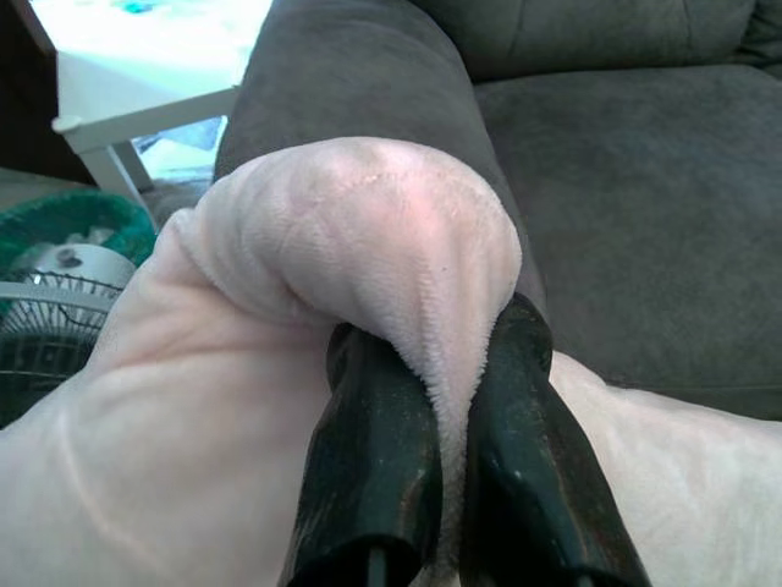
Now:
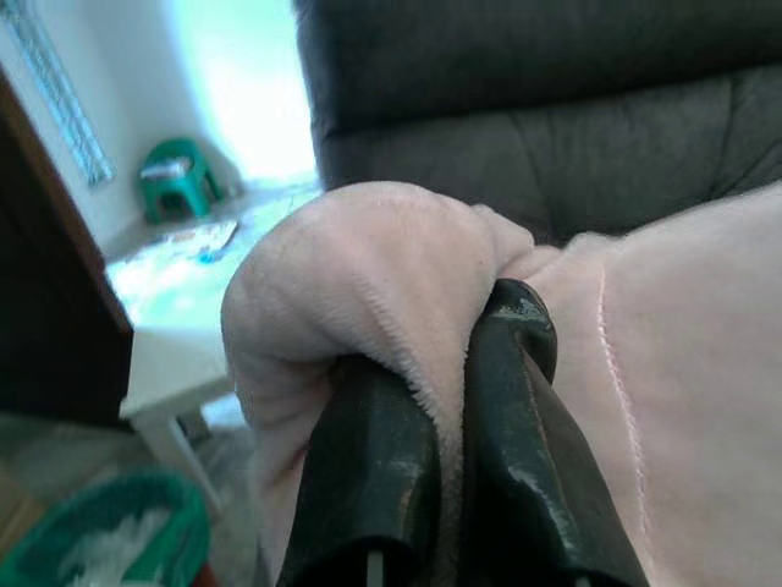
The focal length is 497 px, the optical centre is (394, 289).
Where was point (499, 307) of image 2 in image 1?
on the gripper
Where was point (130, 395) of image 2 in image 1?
[62, 115]
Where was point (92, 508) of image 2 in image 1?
[36, 221]
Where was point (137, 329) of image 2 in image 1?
[60, 50]
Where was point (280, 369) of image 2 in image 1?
on the gripper
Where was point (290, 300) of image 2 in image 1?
moved
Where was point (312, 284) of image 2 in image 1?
moved
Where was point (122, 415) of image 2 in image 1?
[57, 131]
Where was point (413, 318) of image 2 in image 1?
moved
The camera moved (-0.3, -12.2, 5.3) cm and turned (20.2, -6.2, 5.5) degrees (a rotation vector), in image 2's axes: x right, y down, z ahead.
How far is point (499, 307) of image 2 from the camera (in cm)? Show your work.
In image 1: it moves with the camera, so can't triangulate
Depth ≈ 7.8 cm
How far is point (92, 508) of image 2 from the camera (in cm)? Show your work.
In image 1: (36, 221)
Lens distortion: small
Without the rotation = (36, 221) rotated by (-20.2, 6.2, -5.5) degrees = (108, 428)
Disparity in y = 428 − 508 = -80 px
Pixels from centre = 428 − 289 = 139 px
Depth = (focal length × move down − pixels from centre × move ahead) ÷ disparity = (497 × (-12.2) − 139 × 5.3) ÷ (-80) = (-6063.4 − 736.7) ÷ (-80) = -6800.1 ÷ (-80) = 85.0 cm
